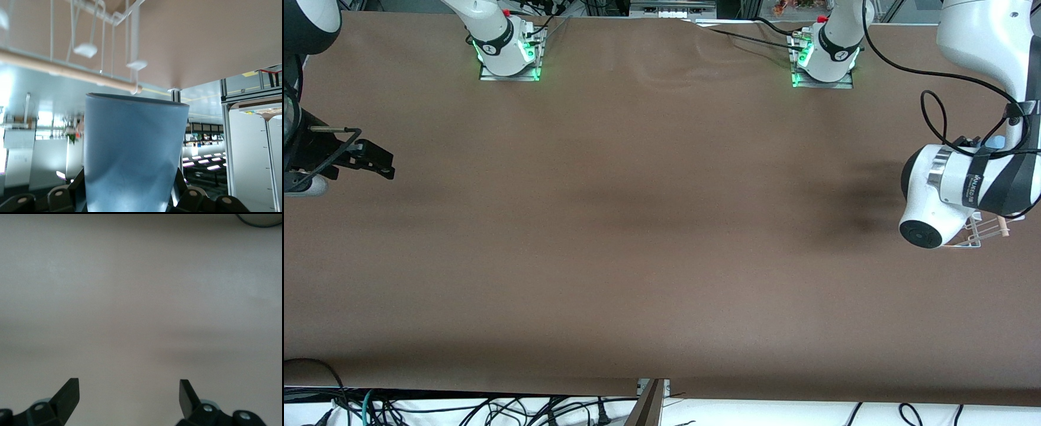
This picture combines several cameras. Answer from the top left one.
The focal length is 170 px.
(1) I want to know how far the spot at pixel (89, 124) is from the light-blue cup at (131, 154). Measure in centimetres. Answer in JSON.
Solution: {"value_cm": 3.2}
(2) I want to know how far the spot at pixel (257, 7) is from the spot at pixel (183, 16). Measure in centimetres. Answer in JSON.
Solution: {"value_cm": 14.2}
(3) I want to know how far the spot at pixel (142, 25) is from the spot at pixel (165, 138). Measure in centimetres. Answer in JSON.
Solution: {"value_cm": 35.7}
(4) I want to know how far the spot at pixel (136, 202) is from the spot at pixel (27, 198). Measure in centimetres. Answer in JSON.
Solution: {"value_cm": 6.5}
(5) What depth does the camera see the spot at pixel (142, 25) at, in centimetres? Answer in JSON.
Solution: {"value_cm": 39.0}
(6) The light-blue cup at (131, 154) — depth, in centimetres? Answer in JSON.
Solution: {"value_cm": 9.7}
